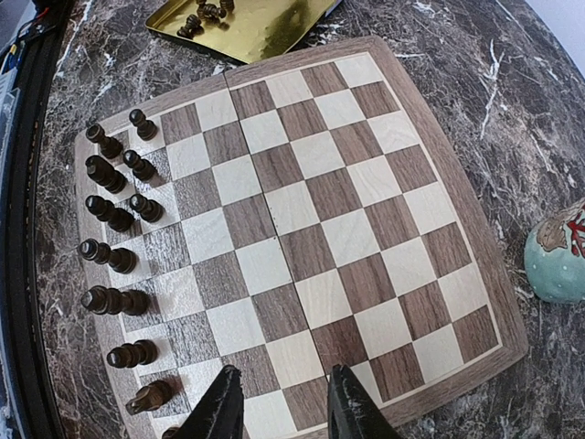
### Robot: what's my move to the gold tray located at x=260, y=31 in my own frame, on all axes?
Getting the fingertips onto the gold tray requires moving 1.0 inches to the left, 5.5 inches up and 10.7 inches forward.

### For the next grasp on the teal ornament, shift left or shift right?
In the photo, the teal ornament is found to the right of the gripper.

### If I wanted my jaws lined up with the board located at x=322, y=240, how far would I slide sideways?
Seen from the wrist camera, the board is offset from the fingertips by 0.9 inches to the right.

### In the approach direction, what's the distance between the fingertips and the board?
Only counting the approach direction, the board is forward of the fingertip plane by 4.3 inches.

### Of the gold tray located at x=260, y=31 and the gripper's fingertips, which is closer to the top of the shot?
The gold tray located at x=260, y=31 is nearer the top of the shot than the gripper's fingertips.

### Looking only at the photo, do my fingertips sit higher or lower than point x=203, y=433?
The fingertips are higher in the photo.

